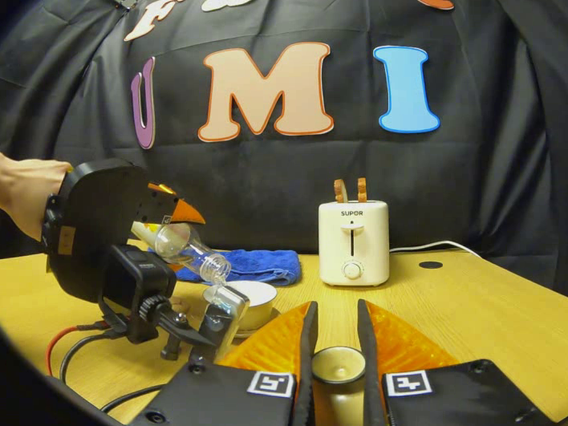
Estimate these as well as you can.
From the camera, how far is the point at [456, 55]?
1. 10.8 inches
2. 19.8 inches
2
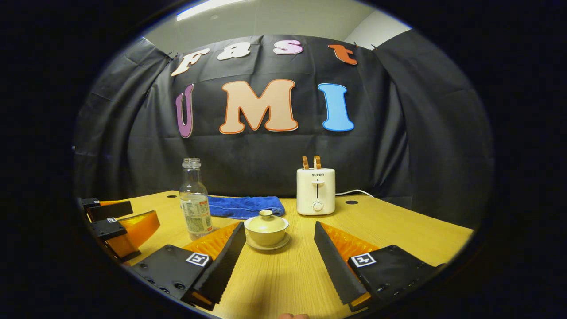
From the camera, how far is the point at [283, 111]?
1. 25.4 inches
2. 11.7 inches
1
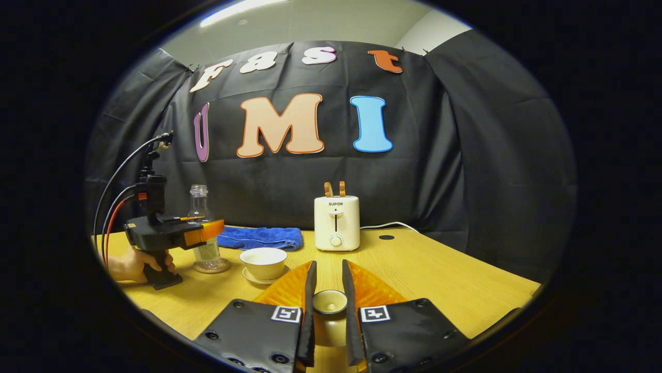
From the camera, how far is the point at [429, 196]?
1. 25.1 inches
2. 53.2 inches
1
